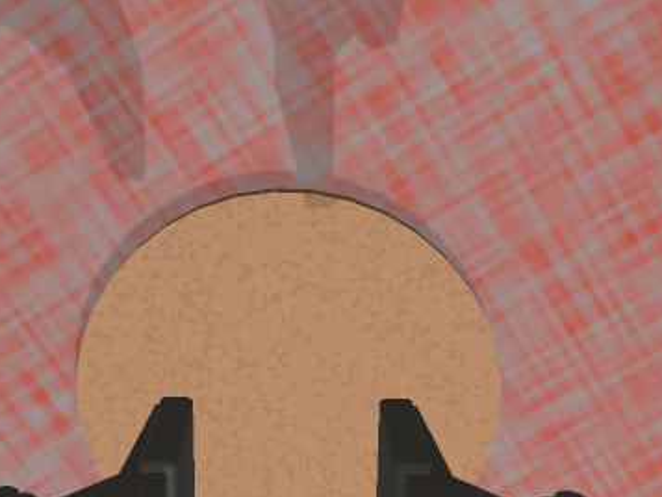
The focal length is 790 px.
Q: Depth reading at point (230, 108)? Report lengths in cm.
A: 17.2
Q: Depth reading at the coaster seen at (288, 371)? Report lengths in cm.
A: 18.6
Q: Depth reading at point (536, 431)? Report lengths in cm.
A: 19.7
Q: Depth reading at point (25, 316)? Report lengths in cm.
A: 18.5
